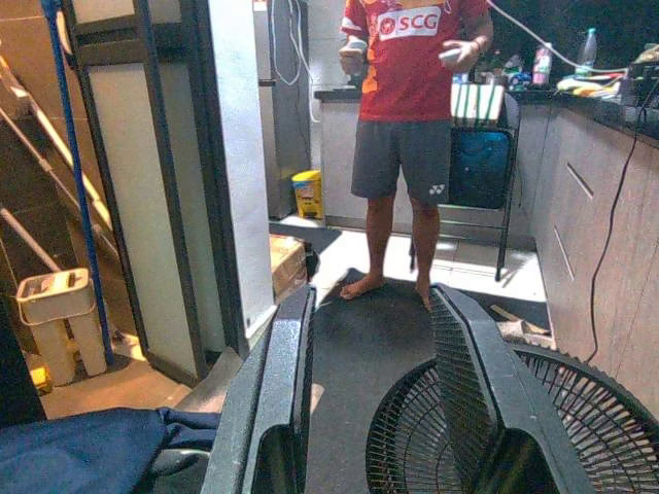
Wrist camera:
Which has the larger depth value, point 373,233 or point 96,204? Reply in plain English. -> That's point 373,233.
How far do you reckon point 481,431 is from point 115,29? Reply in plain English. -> Roughly 111.3cm.
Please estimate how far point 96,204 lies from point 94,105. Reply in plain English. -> Estimated: 33.6cm.
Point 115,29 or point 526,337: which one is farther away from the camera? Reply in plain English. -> Point 526,337 is deeper.
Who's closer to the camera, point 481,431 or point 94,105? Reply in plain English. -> That would be point 481,431.
